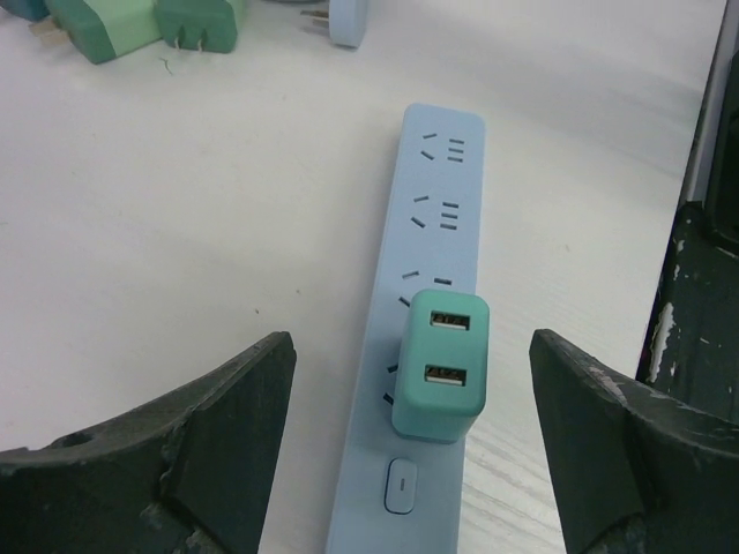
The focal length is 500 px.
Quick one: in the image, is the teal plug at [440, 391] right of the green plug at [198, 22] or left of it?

right

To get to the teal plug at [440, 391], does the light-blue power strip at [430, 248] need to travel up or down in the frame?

down

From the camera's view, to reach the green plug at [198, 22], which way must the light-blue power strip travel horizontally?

left

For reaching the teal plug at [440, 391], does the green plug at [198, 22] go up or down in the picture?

down

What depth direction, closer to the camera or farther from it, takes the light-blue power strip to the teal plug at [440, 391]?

closer

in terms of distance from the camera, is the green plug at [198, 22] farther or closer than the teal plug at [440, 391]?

farther

